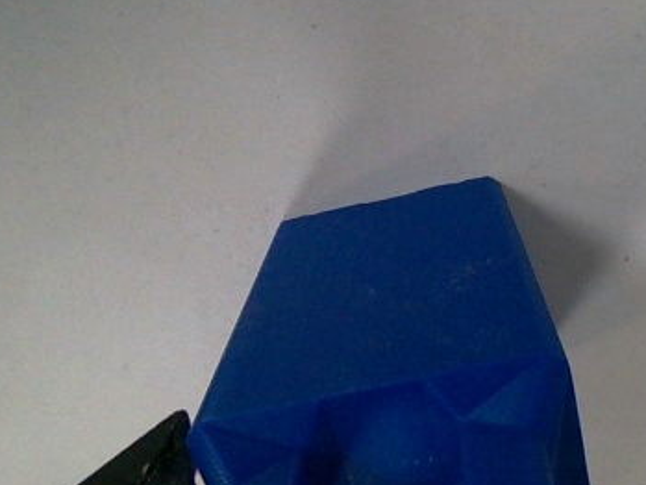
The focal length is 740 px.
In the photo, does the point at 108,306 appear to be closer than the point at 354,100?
No

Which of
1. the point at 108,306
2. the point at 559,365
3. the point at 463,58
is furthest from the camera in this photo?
the point at 108,306

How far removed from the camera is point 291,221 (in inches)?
5.85

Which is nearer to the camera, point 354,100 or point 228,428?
point 228,428

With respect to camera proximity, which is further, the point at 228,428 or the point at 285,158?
the point at 285,158

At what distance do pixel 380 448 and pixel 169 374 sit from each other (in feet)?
0.293

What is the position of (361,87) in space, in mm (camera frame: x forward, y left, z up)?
(140, -8, 29)

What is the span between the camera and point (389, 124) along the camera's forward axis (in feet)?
0.465

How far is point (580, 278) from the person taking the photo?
14.8 cm

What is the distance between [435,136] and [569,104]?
2.6 cm

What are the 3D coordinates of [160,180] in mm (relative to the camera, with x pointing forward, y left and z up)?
(150, 31, 12)

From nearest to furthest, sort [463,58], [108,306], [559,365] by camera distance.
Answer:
[559,365], [463,58], [108,306]

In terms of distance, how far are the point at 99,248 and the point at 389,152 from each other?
0.062 metres

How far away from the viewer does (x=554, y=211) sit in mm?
144

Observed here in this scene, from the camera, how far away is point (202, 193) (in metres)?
0.150

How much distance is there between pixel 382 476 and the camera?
8.7 cm

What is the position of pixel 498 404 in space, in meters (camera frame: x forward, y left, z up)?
(0.083, -0.020, -0.019)

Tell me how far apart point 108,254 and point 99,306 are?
0.49 inches

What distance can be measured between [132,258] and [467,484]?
9.9 centimetres

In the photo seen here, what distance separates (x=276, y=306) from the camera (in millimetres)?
114

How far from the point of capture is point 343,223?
140 millimetres

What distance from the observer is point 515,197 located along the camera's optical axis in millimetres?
144
